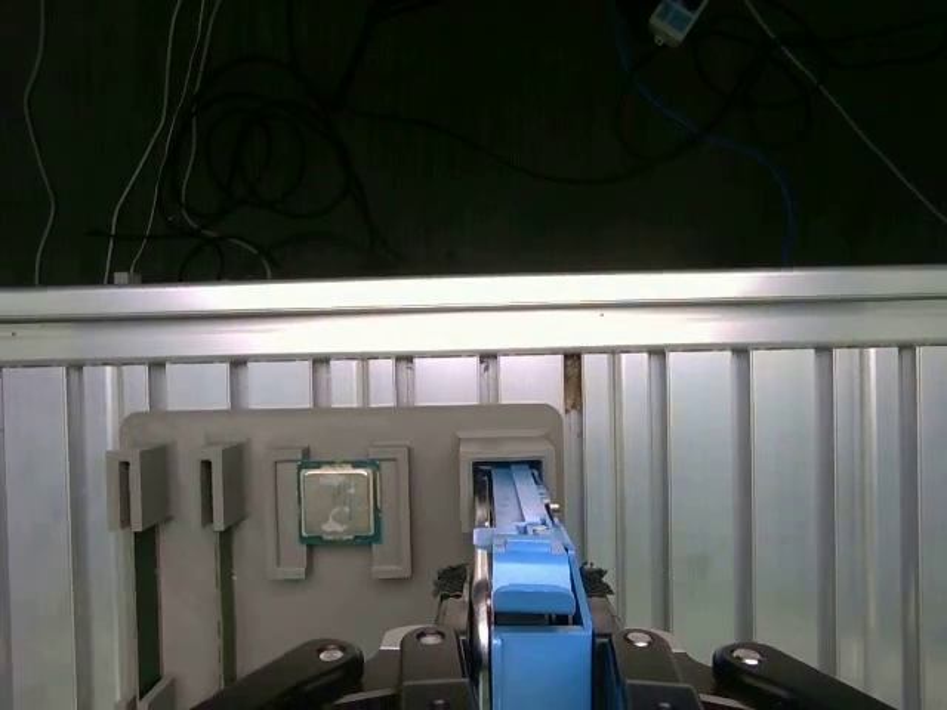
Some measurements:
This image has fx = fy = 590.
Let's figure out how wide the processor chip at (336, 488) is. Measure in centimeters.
3.4
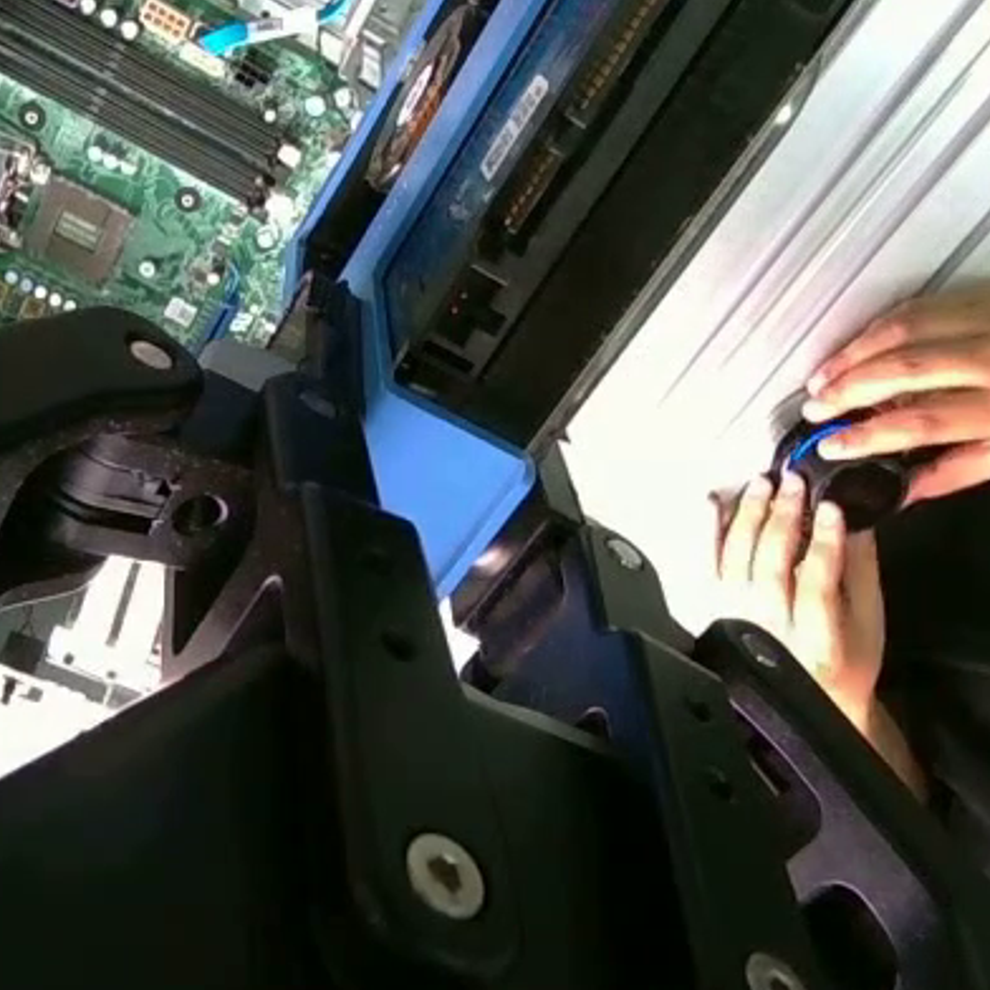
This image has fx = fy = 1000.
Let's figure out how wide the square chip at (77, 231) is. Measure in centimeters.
4.1
